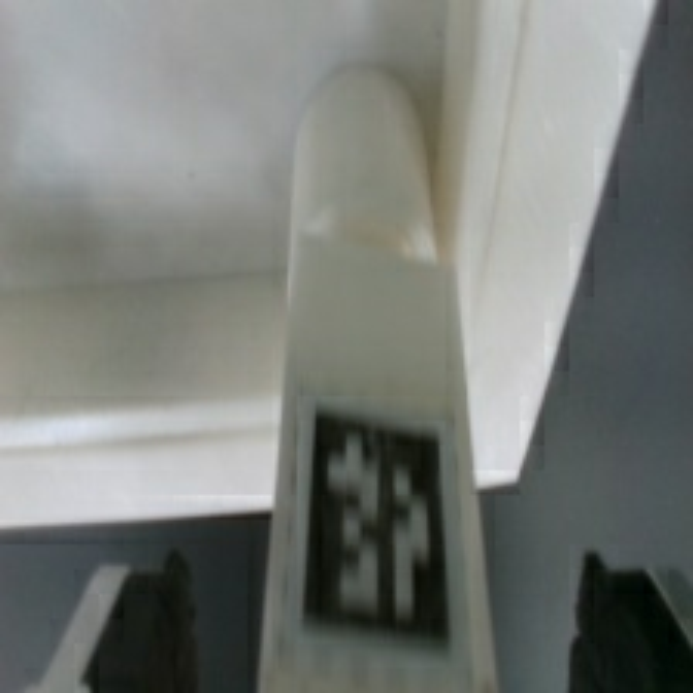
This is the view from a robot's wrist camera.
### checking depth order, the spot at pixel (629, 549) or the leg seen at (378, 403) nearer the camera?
The leg seen at (378, 403).

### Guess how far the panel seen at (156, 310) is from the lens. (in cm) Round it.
14 cm.

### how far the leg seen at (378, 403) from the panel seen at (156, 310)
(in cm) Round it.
8 cm.

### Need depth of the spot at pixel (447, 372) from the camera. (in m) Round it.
0.09 m.

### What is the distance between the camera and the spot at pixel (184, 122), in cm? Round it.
12 cm.

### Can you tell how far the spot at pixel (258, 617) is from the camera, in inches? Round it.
10 in.

